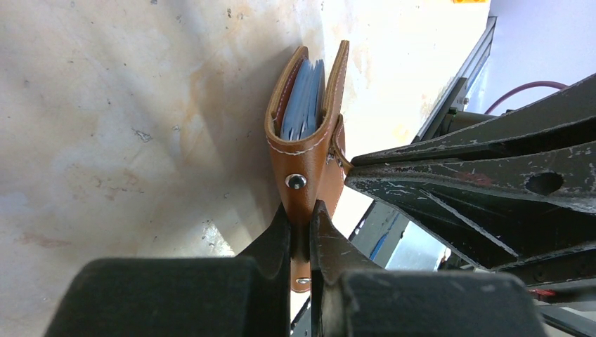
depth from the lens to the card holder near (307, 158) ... 3.7 inches
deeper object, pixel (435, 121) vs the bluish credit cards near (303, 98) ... pixel (435, 121)
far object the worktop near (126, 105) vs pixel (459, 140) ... pixel (459, 140)
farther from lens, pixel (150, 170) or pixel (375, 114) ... pixel (375, 114)
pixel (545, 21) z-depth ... 20.7 inches
